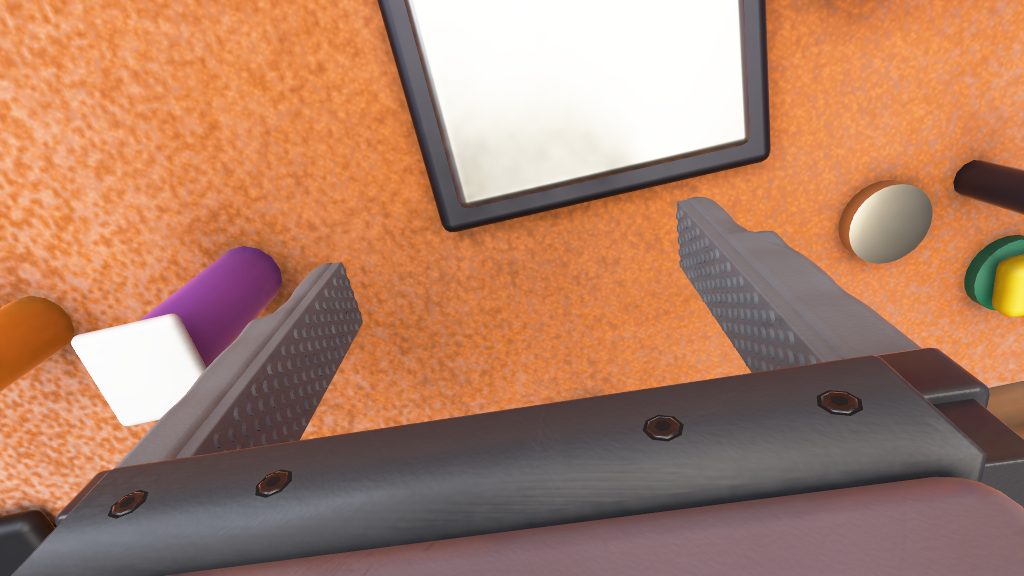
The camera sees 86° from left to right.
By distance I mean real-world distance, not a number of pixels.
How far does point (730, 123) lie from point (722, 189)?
3.3 centimetres

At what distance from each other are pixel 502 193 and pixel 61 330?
0.21 meters

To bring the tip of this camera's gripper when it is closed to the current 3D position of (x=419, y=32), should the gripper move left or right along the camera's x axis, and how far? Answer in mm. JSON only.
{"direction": "left", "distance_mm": 33}

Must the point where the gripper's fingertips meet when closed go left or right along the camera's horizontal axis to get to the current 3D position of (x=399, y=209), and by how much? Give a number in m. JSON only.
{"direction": "left", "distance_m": 0.048}

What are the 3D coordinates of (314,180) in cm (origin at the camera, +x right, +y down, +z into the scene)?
(-8.3, -4.5, 23.0)

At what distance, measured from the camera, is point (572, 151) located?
0.22m

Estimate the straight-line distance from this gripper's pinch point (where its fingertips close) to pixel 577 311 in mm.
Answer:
83

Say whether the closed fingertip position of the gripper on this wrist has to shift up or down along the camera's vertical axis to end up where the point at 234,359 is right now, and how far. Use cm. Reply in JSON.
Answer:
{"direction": "down", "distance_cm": 2.5}

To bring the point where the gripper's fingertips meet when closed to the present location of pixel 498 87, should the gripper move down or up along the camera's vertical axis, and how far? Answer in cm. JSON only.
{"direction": "up", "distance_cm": 6.7}

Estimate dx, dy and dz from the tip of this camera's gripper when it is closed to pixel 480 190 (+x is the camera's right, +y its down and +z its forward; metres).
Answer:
(-0.012, -0.031, 0.035)

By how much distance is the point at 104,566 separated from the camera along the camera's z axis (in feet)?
0.21

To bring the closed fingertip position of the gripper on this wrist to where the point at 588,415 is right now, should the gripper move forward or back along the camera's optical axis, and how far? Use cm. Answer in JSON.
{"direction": "back", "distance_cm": 11.4}

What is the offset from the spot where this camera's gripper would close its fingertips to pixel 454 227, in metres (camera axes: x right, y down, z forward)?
(-0.024, -0.018, 0.045)

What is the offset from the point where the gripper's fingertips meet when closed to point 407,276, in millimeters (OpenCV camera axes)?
(-47, 3, 64)

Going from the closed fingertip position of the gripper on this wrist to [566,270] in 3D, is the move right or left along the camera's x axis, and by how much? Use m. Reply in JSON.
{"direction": "right", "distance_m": 0.025}

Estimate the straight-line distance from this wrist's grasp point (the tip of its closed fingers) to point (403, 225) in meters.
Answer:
0.07

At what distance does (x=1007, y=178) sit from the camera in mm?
218

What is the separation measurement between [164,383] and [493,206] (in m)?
0.13

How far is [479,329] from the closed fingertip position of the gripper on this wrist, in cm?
8.2

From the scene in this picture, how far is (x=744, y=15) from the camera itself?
0.20 meters
